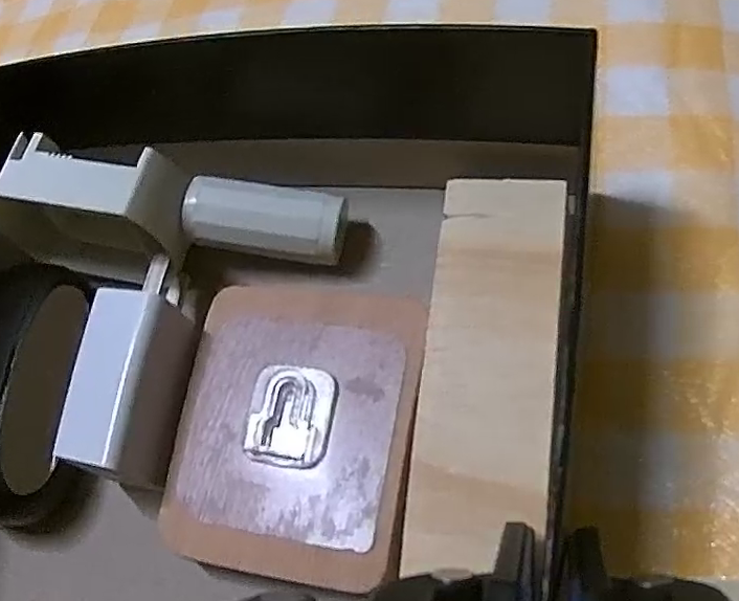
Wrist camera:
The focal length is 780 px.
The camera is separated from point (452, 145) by 0.206 meters.
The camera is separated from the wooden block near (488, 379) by 0.181 meters.
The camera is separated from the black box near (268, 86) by 0.201 meters.
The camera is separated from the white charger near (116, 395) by 0.187 meters.
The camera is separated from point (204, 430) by 0.198 meters.
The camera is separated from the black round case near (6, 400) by 0.201 meters.
